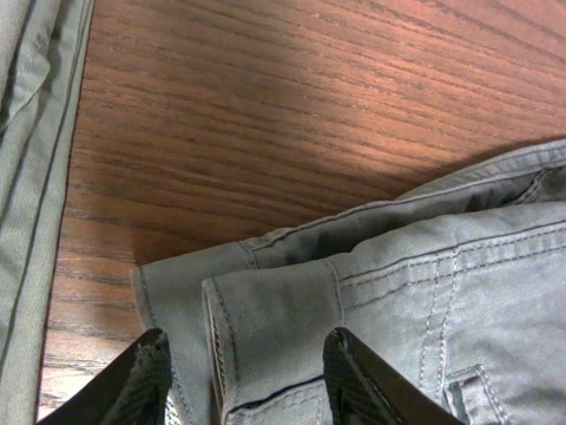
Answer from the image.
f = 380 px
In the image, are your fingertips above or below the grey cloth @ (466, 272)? below
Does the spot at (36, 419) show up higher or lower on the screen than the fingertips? lower
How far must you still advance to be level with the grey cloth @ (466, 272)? 2 in
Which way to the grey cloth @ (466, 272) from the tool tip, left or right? right
